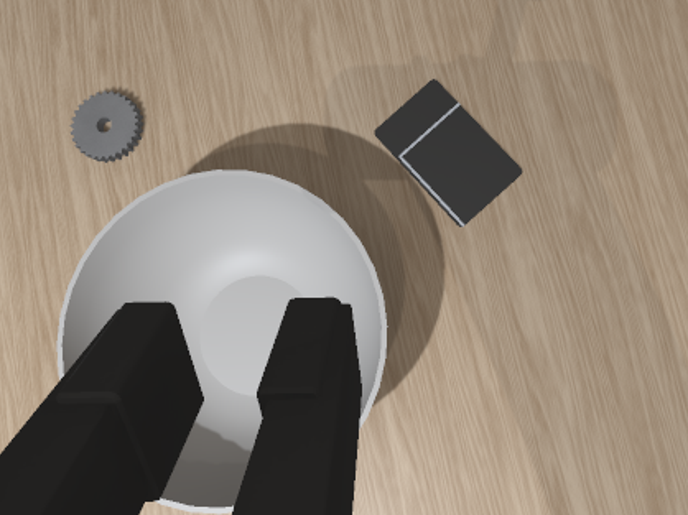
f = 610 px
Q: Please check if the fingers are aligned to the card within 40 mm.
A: No
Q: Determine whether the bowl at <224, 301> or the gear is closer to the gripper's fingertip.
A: Checking the bowl against the gear, the one nearer my gripper is the bowl.
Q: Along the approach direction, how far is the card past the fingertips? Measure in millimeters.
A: The gripper's remaining advance to be level with the card is 294 mm.
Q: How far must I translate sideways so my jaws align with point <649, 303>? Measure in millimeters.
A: Seen from the wrist camera, point <649, 303> is offset from the fingertips by 158 mm to the right.
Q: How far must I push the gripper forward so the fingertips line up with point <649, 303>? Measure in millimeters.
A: Moving straight along its axis, the tool tip reaches the level of point <649, 303> after 226 mm.
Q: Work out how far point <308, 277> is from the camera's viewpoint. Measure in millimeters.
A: From the viewpoint of this photo, point <308, 277> is 383 mm away.
